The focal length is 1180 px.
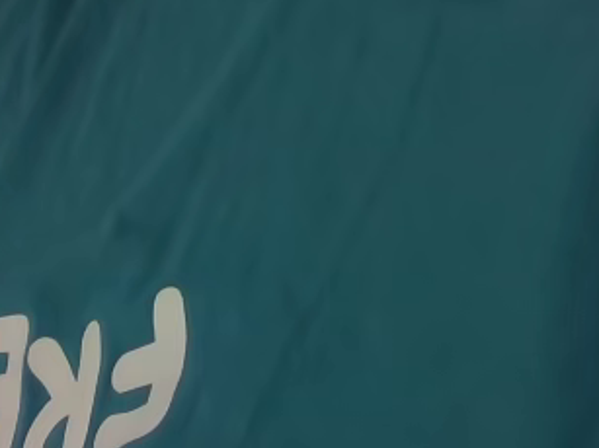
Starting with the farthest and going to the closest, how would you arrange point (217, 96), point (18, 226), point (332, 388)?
point (18, 226)
point (217, 96)
point (332, 388)

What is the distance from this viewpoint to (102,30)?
1.465 ft

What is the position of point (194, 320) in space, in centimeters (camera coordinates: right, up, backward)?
(-3.0, -2.8, -33.9)

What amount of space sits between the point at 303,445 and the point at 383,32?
119 millimetres

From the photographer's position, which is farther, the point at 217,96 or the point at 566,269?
the point at 217,96

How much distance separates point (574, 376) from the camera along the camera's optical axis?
24.5 cm

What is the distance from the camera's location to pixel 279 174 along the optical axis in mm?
339

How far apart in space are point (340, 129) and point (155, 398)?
0.305ft

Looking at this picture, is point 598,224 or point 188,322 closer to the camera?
point 598,224

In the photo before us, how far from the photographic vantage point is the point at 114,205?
1.289 feet

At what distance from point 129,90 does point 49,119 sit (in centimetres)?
4.7

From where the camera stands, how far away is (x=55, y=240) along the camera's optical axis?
1.339ft

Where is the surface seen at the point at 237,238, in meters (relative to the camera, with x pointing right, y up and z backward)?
(-0.018, -0.004, -0.341)

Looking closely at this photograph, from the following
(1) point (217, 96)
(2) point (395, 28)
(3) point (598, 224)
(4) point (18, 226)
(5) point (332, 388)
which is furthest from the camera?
(4) point (18, 226)

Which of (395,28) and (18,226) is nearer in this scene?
(395,28)

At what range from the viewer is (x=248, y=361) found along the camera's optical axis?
0.32 metres

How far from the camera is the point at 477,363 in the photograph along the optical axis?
263 mm

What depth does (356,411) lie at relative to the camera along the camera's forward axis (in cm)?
28.2

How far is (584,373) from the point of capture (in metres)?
0.24

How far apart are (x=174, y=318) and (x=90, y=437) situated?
44mm

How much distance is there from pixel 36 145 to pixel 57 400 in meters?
0.12

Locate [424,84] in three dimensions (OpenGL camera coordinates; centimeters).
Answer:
(3.3, 3.7, -31.3)

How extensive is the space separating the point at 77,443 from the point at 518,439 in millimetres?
156
